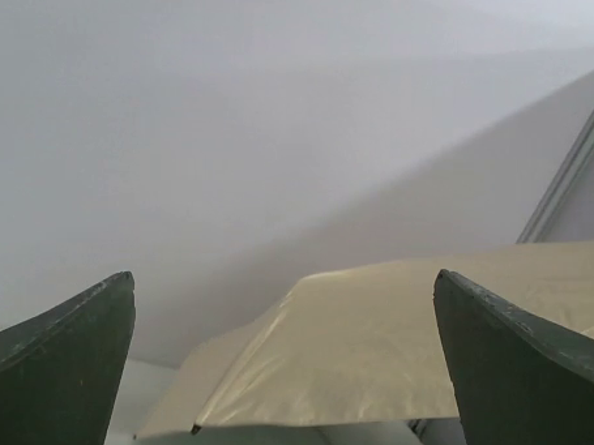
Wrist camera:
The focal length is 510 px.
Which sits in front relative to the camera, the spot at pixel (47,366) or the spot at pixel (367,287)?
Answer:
spot at pixel (47,366)
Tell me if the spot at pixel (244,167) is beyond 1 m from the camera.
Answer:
No
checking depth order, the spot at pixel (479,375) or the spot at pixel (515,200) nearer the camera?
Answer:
spot at pixel (479,375)
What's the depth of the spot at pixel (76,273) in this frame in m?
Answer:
0.741
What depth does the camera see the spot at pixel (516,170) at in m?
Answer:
0.999
